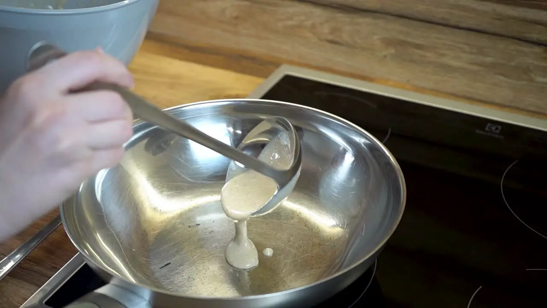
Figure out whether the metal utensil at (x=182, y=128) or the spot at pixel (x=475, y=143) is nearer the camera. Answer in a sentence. Pretty sure it's the metal utensil at (x=182, y=128).
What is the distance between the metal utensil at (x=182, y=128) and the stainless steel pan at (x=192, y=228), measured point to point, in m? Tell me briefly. About 0.168 m apart.
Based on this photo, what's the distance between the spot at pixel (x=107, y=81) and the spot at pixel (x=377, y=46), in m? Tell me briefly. Roughly 0.442 m in a straight line.
